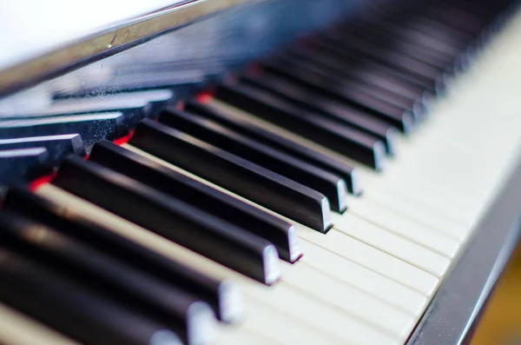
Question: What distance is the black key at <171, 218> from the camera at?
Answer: That's 33.5 cm.

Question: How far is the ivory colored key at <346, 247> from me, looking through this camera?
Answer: It's 36.5 cm away.

